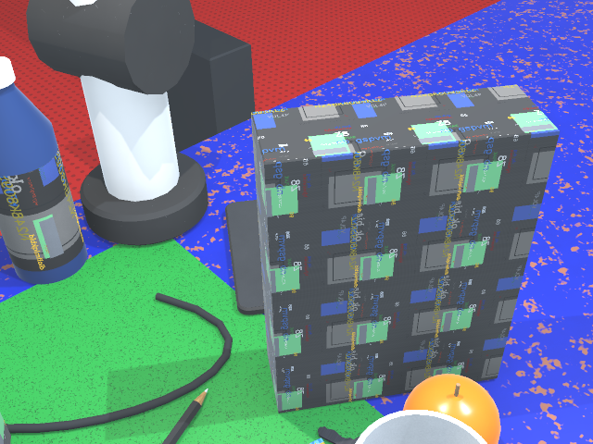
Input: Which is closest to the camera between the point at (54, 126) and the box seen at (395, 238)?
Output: the box seen at (395, 238)
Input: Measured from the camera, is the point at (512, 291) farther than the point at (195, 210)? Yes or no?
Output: no
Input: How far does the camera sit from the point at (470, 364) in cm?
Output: about 48.3 cm
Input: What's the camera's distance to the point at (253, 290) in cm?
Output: about 56.4 cm
